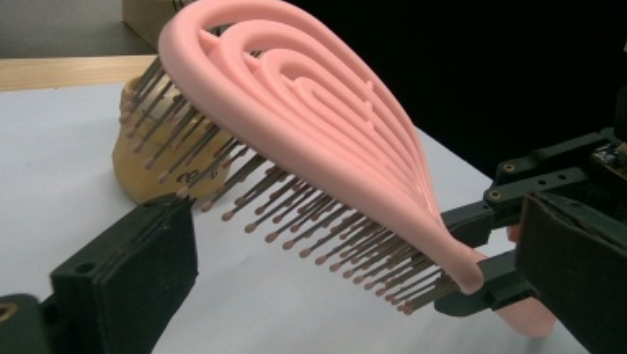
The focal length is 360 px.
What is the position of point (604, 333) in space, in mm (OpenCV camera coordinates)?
(56, 30, 66)

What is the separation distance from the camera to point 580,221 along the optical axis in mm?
72

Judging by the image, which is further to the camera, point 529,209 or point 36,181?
point 36,181

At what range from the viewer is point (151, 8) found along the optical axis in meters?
1.63

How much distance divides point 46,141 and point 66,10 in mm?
1939

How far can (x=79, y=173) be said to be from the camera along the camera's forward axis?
0.27 m

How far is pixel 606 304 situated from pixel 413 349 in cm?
20.0

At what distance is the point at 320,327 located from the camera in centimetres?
23.3

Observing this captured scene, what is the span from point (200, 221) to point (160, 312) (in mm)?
198

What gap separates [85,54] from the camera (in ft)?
4.95

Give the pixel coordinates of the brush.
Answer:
[299,128]

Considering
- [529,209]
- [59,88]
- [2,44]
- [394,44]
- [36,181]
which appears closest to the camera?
[529,209]

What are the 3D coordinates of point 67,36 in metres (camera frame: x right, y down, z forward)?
(-1.077, -0.616, 1.573)

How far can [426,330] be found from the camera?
0.843 ft

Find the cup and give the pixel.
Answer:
[155,173]

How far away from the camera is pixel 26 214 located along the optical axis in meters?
0.23

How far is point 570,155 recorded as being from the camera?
186 mm

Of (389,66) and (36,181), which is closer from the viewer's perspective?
(36,181)

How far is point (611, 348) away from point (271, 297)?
19.8cm
